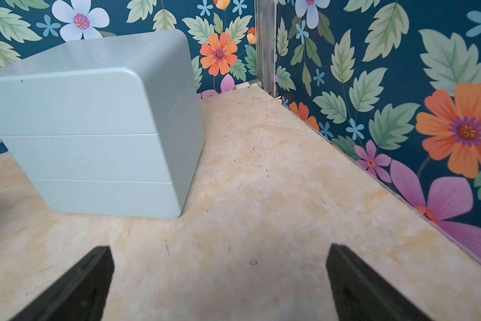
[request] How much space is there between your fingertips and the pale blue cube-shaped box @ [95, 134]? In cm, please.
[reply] 16.2
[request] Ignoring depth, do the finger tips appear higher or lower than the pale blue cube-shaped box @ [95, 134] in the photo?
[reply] lower
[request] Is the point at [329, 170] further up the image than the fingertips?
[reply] yes
